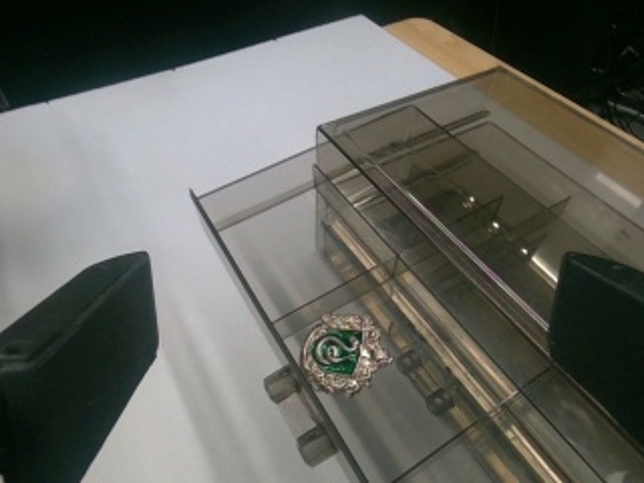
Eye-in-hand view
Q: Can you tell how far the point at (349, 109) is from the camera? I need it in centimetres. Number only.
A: 42.5
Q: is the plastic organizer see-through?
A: yes, you can see right through its tinted plastic.
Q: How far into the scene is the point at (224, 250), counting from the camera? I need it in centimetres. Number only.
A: 18.5
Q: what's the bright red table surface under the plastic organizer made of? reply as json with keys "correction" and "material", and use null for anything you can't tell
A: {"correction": "the surface isn't bright red, it's mostly white with a light wood-coloured part", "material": null}
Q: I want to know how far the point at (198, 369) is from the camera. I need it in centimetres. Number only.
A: 25.1
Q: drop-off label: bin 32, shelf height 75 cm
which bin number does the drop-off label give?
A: the label says bin 32.
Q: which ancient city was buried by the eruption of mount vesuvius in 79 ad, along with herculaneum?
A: pompeii
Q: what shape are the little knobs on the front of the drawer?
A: they're short cylinders.
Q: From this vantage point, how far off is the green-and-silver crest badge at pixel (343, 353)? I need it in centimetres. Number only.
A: 17.6
